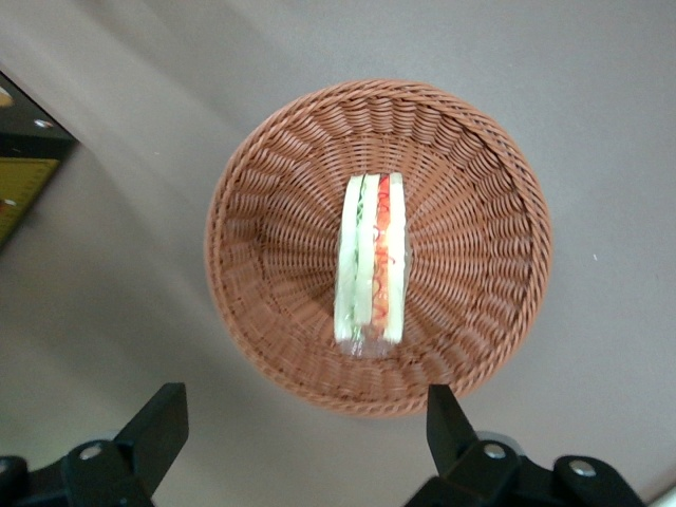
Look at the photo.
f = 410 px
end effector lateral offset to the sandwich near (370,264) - right: 35 mm
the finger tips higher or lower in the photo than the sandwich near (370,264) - lower
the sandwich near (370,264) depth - 308 mm
